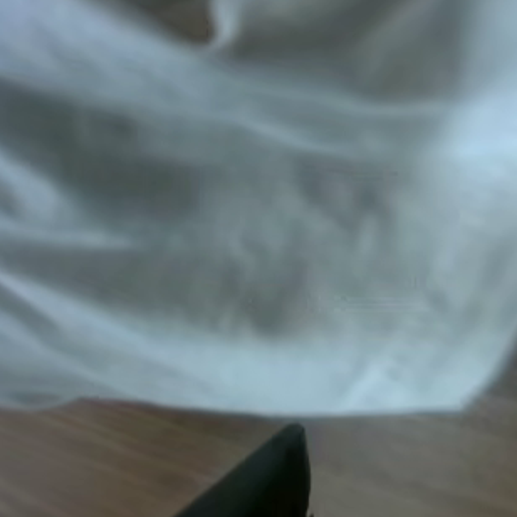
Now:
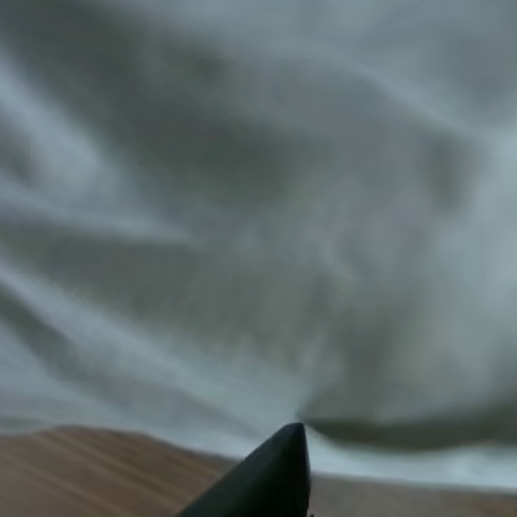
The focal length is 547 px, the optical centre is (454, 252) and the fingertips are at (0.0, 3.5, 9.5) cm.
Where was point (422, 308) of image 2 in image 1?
[306, 279]
